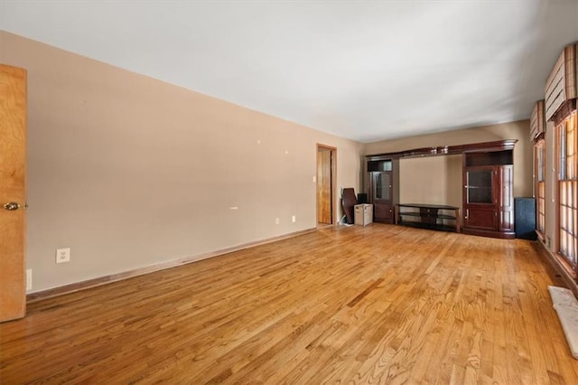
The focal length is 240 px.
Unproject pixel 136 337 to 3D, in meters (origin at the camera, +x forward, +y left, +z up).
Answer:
(1.66, 1.06, -1.01)

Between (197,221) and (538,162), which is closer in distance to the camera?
(197,221)

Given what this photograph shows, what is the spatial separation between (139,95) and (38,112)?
3.05ft

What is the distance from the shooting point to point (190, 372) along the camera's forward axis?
1.34 metres

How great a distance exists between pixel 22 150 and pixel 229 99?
2429 mm

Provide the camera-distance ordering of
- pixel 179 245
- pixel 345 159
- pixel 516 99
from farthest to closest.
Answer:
1. pixel 345 159
2. pixel 516 99
3. pixel 179 245

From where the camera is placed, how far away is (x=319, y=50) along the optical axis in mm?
2350

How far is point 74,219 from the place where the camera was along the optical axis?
240 centimetres

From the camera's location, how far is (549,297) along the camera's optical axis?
2.20m

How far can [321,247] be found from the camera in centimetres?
410

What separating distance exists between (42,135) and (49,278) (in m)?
1.35

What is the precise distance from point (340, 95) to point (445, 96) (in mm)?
1602

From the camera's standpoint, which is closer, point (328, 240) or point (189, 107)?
point (189, 107)

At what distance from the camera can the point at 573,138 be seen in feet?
8.27

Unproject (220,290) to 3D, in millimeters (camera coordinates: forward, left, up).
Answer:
(2416, 691, -992)

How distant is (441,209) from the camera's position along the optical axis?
5.61m

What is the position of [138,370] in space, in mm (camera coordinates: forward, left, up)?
(1354, 853, -1012)

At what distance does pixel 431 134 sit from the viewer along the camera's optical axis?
619cm

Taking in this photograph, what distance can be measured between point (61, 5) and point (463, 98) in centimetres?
483

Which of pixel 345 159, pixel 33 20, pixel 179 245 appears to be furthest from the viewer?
pixel 345 159

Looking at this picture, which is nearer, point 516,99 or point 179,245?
point 179,245

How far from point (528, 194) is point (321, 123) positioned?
15.0 feet

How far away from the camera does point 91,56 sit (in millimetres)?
2473
